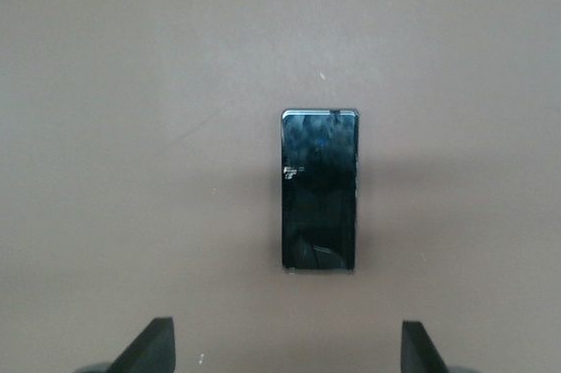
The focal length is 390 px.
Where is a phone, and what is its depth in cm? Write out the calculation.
Position in the image: (319, 138)
Opposite edges: (320, 110), (320, 269)
Span in pixels = 269 - 110 = 159 px
Physical span ~ 15.1 cm
Distance = focal length * physical span / span in pixels = 390 * 15.1 / 159 = 37.0 cm
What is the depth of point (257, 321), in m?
0.39
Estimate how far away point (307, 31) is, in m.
0.34
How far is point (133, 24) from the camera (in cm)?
34.3
